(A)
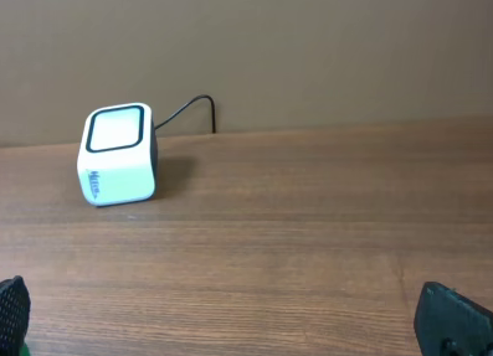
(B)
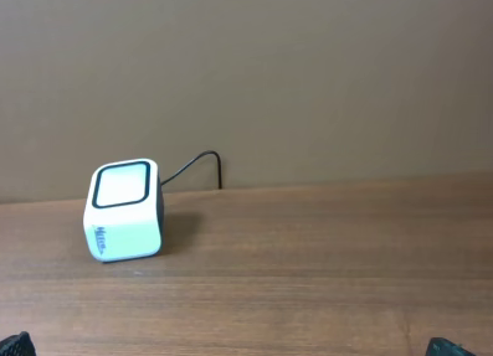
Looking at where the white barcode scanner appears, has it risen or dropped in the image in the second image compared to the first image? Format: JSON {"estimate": "dropped"}
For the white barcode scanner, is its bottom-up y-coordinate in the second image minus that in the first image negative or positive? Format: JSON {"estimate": "negative"}
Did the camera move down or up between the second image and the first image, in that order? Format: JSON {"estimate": "down"}
